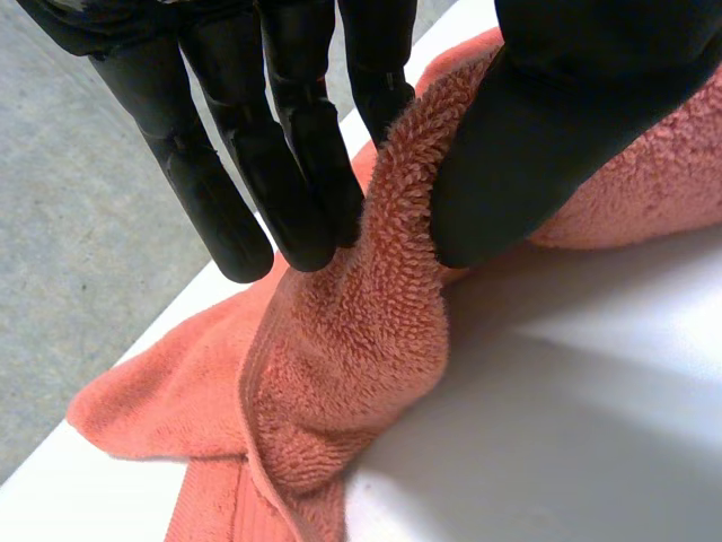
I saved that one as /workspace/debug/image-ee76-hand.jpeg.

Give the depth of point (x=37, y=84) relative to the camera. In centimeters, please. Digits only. 55.5
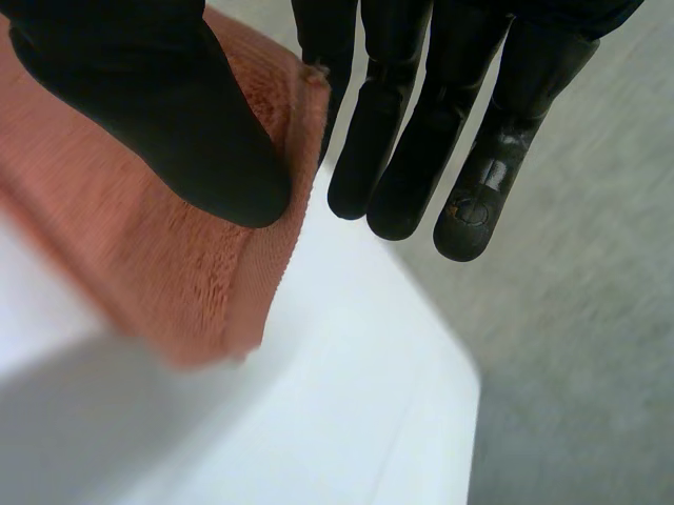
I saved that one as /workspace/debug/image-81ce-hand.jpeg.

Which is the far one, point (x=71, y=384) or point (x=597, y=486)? point (x=597, y=486)
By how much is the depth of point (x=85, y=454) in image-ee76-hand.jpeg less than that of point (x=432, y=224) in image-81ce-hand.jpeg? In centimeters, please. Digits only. 27.6
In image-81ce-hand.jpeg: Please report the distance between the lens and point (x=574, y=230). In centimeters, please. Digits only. 62.7
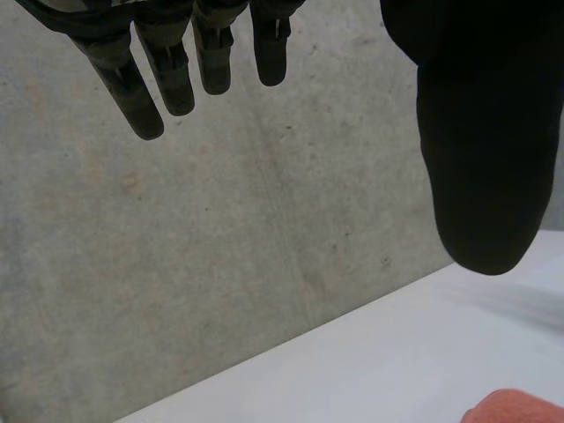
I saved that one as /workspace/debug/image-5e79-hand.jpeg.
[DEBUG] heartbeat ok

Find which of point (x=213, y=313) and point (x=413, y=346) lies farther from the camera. point (x=213, y=313)
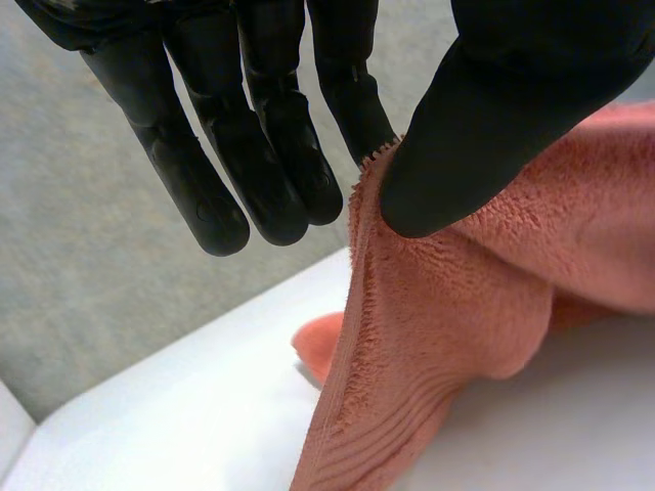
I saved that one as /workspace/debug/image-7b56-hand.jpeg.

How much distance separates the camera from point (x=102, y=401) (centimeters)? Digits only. 55.9
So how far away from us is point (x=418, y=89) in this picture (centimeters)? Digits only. 76.6
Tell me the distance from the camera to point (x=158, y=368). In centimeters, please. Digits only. 58.3
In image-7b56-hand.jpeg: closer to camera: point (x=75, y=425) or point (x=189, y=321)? point (x=75, y=425)
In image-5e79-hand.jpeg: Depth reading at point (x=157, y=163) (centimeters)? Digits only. 64.4
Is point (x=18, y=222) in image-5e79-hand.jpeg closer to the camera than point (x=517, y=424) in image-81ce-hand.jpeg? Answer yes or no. yes
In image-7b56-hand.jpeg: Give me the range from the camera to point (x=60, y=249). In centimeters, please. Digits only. 58.8
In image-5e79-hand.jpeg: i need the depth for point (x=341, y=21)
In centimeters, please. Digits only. 75.0
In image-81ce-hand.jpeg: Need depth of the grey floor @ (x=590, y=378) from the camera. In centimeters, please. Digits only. 66.8
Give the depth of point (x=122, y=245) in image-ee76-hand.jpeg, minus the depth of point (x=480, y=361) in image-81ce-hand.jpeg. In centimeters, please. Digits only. -11.4
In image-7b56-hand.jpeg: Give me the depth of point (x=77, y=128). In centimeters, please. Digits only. 57.6
